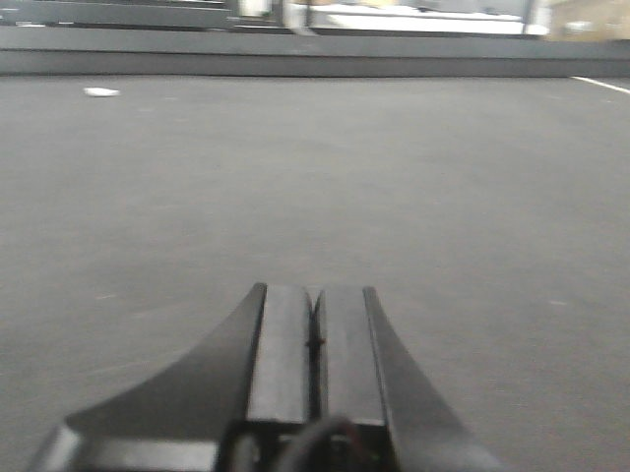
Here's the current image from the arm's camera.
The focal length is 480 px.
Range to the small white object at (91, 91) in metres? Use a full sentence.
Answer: Measured from the camera, the small white object at (91, 91) is 0.760 metres away.
